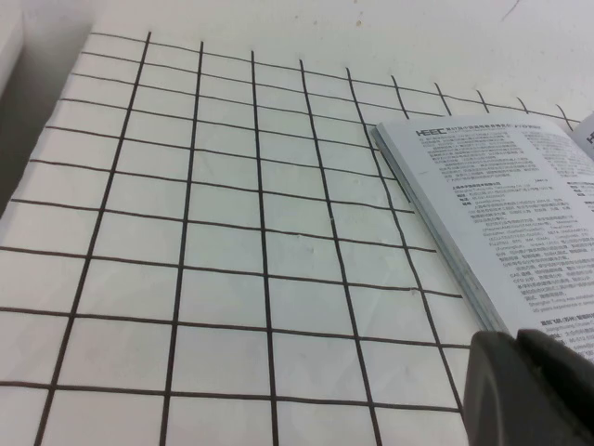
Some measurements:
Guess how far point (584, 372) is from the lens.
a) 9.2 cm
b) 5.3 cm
a
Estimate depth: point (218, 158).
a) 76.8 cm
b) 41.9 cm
b
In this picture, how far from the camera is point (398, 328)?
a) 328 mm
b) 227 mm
a
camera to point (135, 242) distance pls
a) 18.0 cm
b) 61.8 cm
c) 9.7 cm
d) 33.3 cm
d
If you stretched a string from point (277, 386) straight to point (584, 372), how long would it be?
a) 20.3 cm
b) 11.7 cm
a
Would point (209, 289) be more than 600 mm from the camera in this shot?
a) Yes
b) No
b
